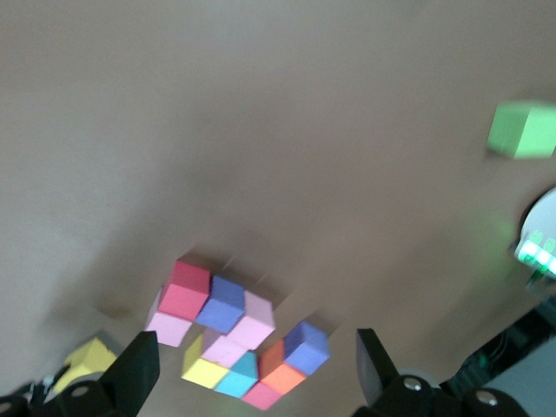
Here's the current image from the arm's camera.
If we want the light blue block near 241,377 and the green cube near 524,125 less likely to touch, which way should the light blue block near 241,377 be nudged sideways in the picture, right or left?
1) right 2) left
2
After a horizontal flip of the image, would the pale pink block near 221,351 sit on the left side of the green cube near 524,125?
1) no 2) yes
1
